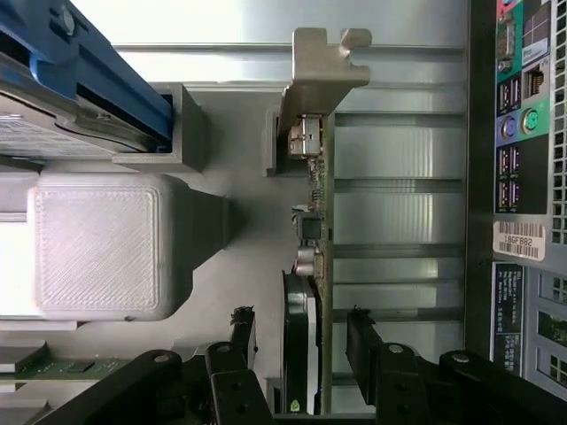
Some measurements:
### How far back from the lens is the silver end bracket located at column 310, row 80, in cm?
8.4 cm

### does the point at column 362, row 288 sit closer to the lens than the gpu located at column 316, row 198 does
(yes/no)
no

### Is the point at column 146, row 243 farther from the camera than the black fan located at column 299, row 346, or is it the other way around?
the black fan located at column 299, row 346

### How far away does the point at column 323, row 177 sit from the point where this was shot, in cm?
12.4 cm

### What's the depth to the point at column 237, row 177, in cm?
20.3 cm

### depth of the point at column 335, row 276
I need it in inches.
8.3 in

